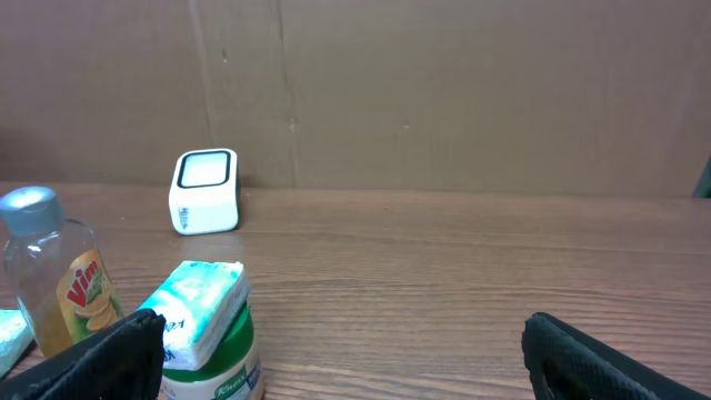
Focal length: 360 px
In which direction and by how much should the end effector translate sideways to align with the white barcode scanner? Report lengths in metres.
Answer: 0.206 metres left
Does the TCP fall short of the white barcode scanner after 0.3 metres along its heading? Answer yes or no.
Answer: yes
